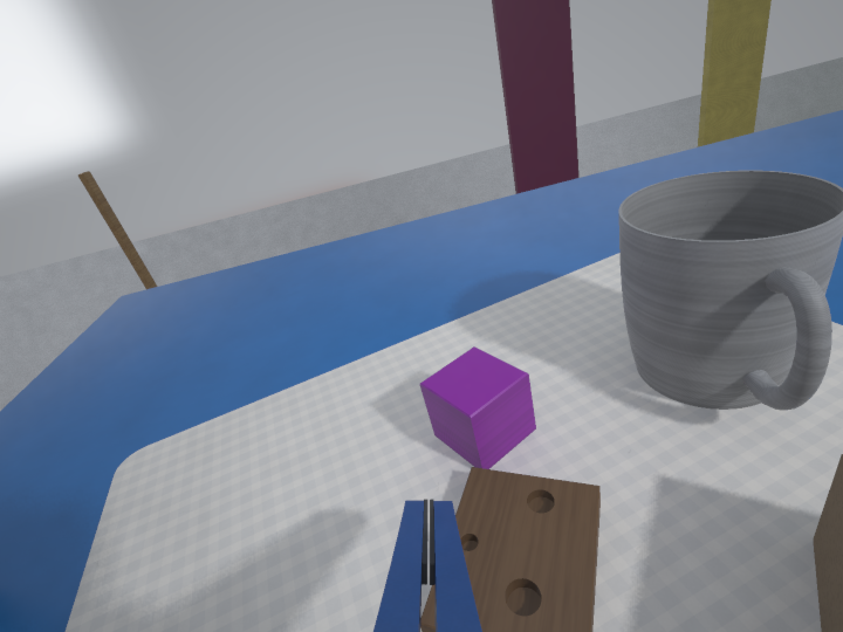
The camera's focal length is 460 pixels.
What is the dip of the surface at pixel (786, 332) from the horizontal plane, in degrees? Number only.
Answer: 86
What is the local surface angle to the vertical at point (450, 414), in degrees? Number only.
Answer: 0
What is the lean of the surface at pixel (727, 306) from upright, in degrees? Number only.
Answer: 2
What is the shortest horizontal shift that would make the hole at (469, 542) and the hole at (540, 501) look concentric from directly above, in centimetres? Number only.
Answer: 3
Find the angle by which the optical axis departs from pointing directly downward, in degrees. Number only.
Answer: 60
